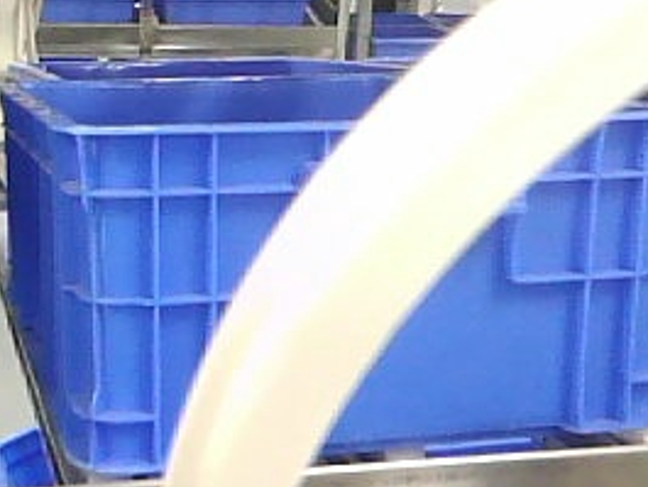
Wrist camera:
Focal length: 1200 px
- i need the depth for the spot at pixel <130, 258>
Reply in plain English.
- The z-distance from the camera to the spot at pixel <130, 258> is 54.7 centimeters.
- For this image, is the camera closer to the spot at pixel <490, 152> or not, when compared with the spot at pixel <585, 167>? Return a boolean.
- true
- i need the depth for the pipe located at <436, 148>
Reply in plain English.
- Relative to the camera, the pipe located at <436, 148> sits at a depth of 8.3 centimeters.
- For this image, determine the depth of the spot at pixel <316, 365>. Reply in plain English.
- The picture puts the spot at pixel <316, 365> at a depth of 8.5 centimeters.
